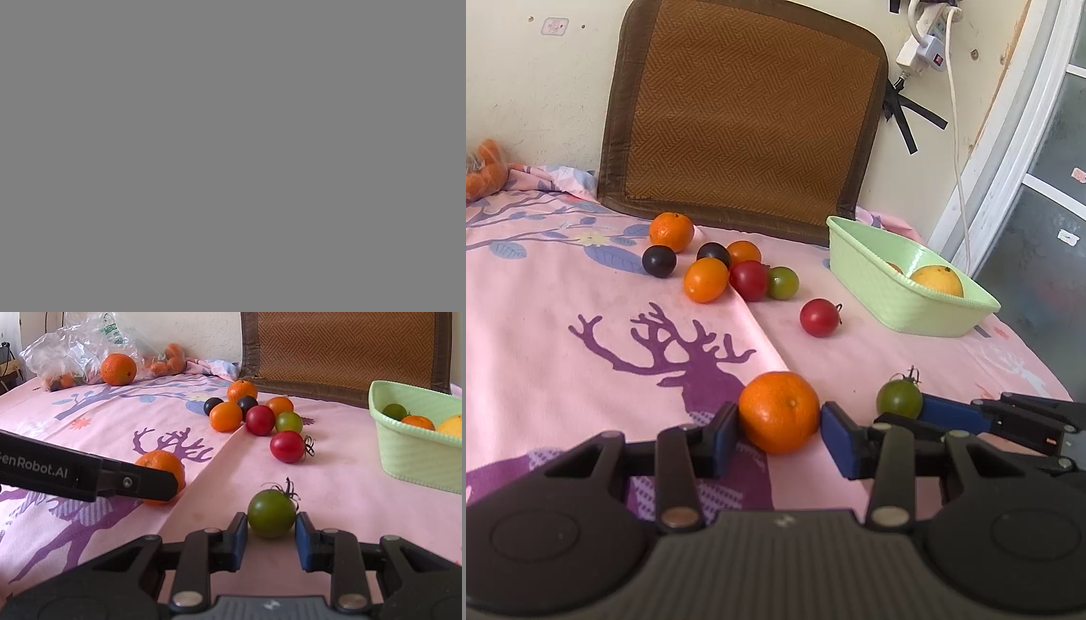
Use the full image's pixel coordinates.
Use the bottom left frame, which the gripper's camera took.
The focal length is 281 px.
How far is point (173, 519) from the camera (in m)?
0.166
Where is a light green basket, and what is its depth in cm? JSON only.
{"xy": [444, 467], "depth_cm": 18.9}
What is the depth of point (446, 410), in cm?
30.1
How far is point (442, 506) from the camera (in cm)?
18.6
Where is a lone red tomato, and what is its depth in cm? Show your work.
Position in the image: (287, 446)
Edges: (269, 447), (307, 447)
Size in pixels = 307 - 269 = 38 px
Physical size ≈ 3.1 cm
Depth = focal length × physical size / size in pixels = 281 × 3.1 / 38 = 22.9 cm
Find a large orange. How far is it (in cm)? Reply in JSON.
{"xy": [118, 370], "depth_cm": 43.1}
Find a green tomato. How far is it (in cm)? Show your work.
Position in the image: (271, 514)
Edges: (250, 501), (290, 528)
Size in pixels = √((290 - 250)² + (528 - 501)²) = 48 px
Physical size ≈ 2.6 cm
Depth = focal length × physical size / size in pixels = 281 × 2.6 / 48 = 15.2 cm
